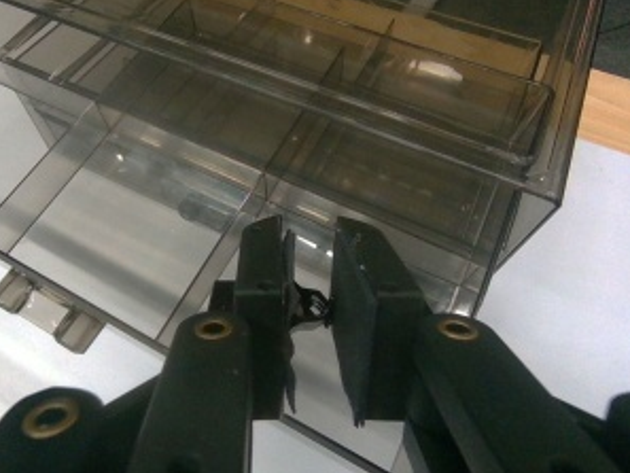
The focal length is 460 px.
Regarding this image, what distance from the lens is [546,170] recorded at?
5.48 inches

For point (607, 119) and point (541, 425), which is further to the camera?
point (607, 119)

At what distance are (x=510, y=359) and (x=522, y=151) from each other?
9.6 centimetres

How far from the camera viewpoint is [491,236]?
147 millimetres

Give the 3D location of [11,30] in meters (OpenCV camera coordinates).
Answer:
(-0.128, -0.087, 0.180)

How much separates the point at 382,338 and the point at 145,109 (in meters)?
0.139

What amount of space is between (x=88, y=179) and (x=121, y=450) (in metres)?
0.225

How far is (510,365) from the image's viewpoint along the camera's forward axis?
65 millimetres

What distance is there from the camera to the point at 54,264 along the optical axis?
8.71 inches

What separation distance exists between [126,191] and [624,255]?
0.858 feet

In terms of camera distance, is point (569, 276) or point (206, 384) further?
point (569, 276)

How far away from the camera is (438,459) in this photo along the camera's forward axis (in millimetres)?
69

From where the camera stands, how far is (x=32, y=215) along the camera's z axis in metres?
0.233

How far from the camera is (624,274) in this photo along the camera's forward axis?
0.243 meters

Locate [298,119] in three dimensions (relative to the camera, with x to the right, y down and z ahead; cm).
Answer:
(-0.6, -4.2, 16.5)

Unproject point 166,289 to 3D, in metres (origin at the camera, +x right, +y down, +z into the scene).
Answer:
(-0.073, 0.026, 0.220)

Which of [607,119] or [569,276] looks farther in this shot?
[607,119]

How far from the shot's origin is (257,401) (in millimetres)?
79

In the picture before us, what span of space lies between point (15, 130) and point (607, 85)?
37.2cm

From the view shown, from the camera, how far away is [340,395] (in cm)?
20.1

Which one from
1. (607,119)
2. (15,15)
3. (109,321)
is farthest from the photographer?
(607,119)

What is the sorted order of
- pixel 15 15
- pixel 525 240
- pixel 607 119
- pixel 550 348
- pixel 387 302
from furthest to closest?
pixel 607 119 > pixel 550 348 > pixel 15 15 > pixel 525 240 > pixel 387 302
